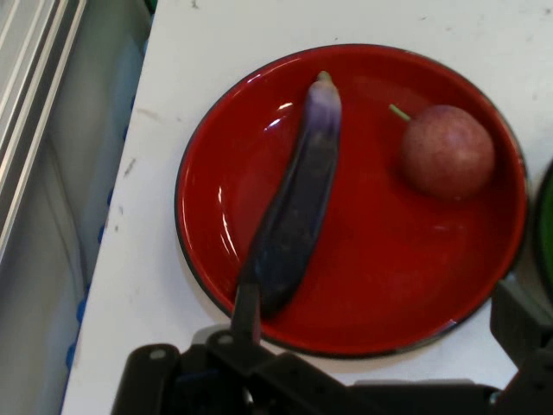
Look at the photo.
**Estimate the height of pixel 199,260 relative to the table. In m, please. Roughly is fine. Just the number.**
0.03

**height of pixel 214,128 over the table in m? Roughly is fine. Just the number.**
0.03

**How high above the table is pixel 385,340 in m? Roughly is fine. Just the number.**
0.03

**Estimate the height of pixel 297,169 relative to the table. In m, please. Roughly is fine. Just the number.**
0.04

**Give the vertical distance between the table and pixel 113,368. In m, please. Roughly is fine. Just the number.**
0.00

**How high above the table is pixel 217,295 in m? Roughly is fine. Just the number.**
0.04

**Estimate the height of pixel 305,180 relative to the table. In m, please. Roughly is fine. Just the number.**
0.04

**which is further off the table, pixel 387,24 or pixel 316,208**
pixel 316,208

